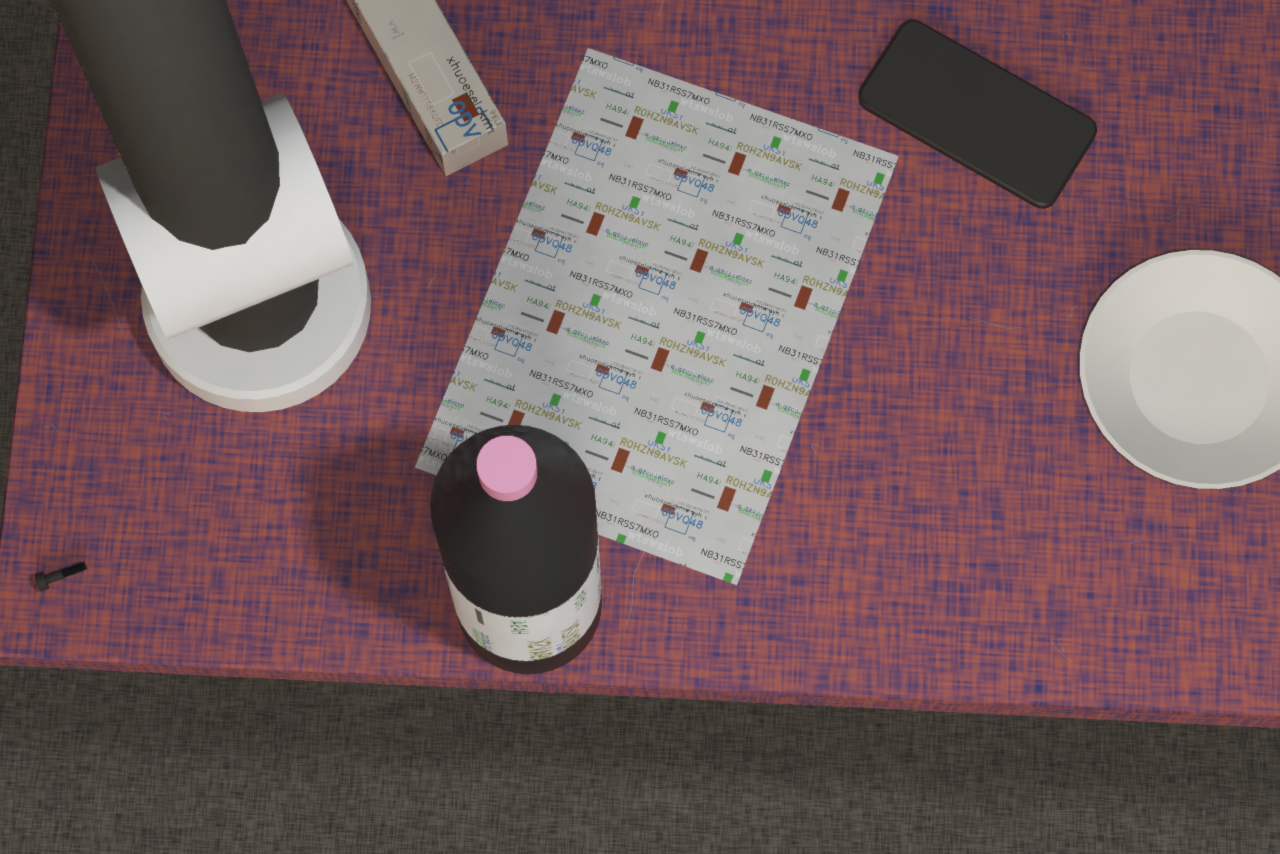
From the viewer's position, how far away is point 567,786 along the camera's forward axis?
99.62 inches

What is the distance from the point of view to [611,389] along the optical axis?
1844 mm

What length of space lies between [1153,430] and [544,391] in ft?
1.228

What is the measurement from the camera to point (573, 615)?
1691 mm

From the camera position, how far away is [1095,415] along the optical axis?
1.815m

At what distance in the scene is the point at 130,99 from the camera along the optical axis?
1509mm

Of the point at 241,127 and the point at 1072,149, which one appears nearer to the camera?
the point at 241,127

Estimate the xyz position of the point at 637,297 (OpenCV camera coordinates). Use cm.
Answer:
(-0.2, -8.1, 186.1)

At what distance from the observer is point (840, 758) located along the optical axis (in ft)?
8.323

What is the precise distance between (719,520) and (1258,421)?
336 millimetres

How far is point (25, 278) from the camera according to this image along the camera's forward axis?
2659 mm

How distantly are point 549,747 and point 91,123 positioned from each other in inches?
33.08

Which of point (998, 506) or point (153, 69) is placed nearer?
point (153, 69)

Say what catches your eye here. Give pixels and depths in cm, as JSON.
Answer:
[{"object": "plate", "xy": [1189, 368], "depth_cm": 184.3}]

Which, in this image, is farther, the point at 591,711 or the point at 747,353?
the point at 591,711

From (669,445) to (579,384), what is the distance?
0.223ft

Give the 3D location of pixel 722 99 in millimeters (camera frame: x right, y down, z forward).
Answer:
(52, -208, 1898)

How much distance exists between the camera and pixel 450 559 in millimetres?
1579
